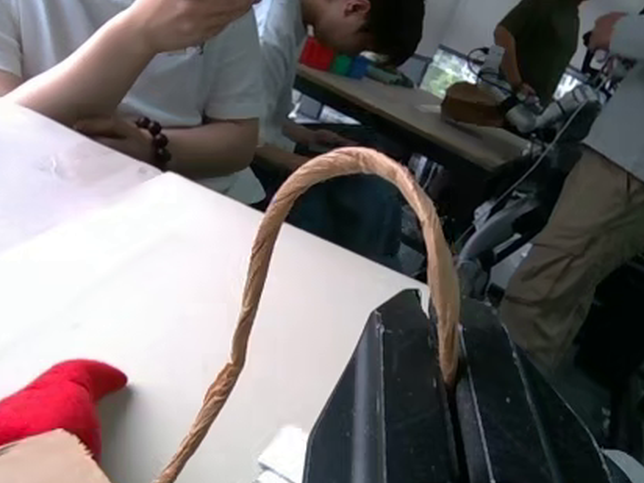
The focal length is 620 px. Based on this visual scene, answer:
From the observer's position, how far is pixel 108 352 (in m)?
0.37

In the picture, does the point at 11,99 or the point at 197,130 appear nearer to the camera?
the point at 11,99

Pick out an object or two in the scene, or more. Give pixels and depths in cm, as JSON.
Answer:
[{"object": "desk", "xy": [63, 279], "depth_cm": 42.1}, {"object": "red chili toy", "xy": [41, 402], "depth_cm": 26.8}]

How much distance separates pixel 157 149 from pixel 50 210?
15.24 inches

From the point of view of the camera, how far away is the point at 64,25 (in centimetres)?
84.3

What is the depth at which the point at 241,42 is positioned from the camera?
0.99 meters

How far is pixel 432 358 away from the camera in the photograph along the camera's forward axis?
0.07 m

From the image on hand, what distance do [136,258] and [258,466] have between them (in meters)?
0.22

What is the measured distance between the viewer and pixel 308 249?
611 millimetres

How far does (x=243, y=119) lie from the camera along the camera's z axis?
3.360 ft

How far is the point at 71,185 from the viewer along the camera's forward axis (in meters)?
0.55

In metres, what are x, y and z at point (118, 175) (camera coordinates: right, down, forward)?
(-0.193, -0.062, 0.610)

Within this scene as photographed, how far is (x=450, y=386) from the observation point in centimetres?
6.9

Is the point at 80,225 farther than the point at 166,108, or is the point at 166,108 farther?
the point at 166,108

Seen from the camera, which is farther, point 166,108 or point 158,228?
point 166,108

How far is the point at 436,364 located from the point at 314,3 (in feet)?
4.25

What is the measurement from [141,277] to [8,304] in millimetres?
97

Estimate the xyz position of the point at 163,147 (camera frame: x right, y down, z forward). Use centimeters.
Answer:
(-21.7, -12.9, 88.4)
